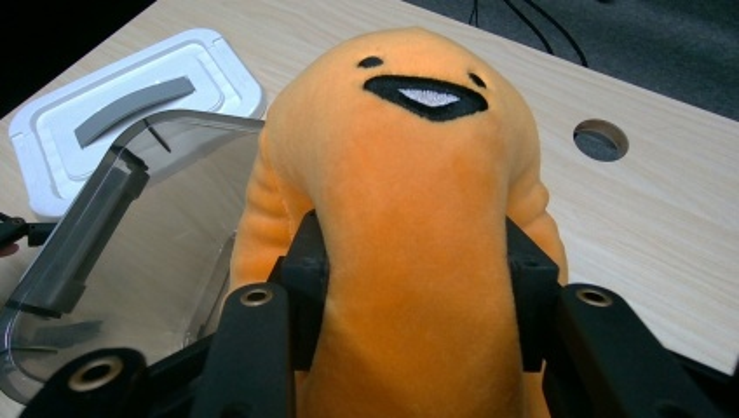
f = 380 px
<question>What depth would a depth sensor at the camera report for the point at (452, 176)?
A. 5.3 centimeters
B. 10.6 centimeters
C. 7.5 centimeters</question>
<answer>C</answer>
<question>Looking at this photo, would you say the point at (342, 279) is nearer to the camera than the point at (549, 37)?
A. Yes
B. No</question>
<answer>A</answer>
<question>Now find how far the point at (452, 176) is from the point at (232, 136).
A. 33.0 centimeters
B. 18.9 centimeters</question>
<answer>B</answer>
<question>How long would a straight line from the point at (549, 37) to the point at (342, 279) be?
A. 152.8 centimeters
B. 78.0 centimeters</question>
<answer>A</answer>
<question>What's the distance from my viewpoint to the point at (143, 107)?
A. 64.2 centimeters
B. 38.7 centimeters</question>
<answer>B</answer>
